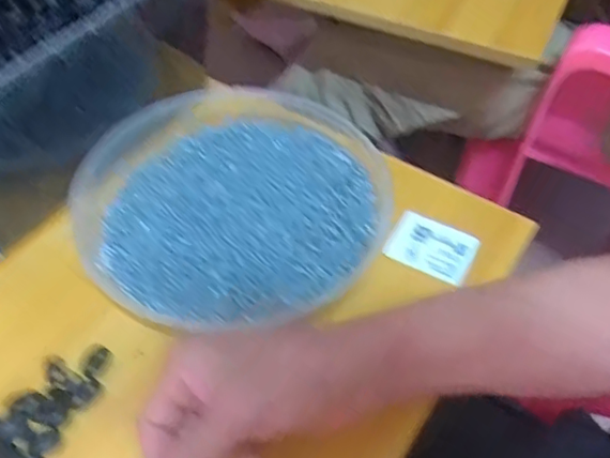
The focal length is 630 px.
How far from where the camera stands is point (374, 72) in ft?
2.605

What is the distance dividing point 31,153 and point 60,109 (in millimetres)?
36

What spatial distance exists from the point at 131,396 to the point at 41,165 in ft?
0.569

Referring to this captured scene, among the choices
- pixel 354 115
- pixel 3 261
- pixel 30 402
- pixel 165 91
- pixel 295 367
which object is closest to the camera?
pixel 295 367

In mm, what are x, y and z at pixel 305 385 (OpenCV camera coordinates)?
(0, 78, 313)

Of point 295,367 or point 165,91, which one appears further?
point 165,91

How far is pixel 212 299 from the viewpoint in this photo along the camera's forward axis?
42.6 cm

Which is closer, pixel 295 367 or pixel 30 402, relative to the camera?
pixel 295 367

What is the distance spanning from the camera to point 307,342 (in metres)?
0.322

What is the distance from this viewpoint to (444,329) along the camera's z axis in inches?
14.01

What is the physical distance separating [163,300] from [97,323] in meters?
0.048

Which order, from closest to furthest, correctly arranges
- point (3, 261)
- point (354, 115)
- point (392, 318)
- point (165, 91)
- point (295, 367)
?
point (295, 367) < point (392, 318) < point (3, 261) < point (165, 91) < point (354, 115)

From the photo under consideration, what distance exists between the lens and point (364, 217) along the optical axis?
46.6 centimetres

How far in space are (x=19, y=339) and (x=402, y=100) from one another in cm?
55.3

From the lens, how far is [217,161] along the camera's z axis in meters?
0.494

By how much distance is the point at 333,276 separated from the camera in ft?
1.457

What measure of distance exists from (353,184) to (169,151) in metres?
0.159

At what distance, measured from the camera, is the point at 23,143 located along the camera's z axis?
42.7 cm

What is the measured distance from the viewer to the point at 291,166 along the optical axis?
1.594 ft

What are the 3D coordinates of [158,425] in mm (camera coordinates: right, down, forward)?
(-77, 103, 333)

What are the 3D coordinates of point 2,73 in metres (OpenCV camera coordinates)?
(-0.200, -0.103, 0.417)

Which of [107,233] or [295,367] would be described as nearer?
[295,367]

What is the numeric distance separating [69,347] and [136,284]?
0.197ft
